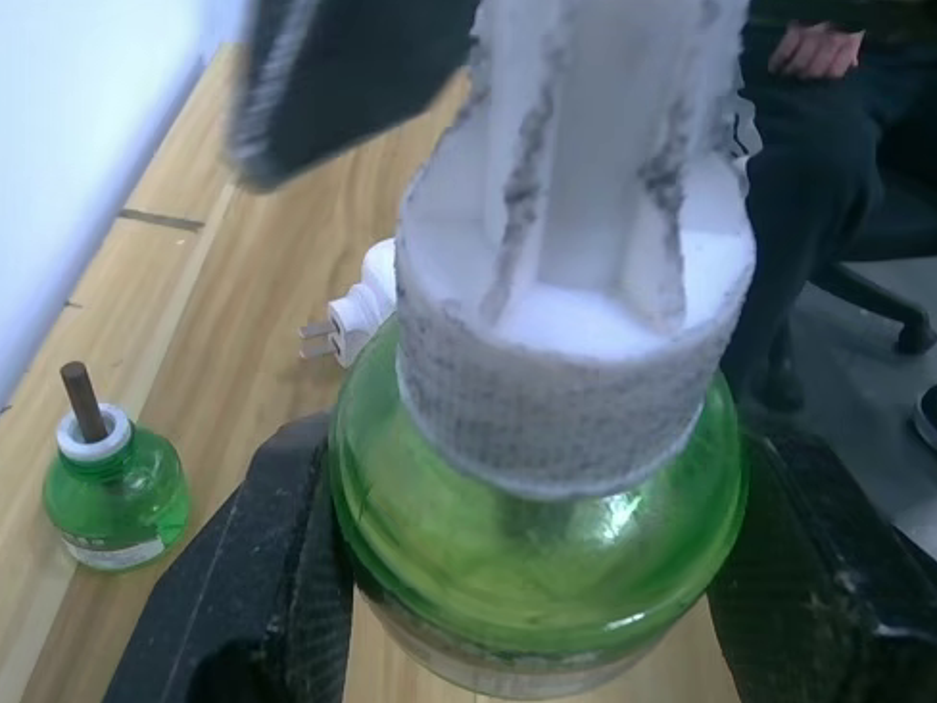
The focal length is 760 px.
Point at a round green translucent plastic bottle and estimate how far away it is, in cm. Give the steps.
Location: (519, 598)
Edge pixels: (332, 485), (725, 558)
Size in the image = √((725 - 332)² + (558 - 485)²) = 400 px
True size ≈ 3.7 cm
Distance from the camera = focal length × true size / size in the image = 760 × 3.7 / 400 = 7.0 cm
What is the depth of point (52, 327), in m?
0.358
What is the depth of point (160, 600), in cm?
6.2
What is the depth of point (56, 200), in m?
0.359
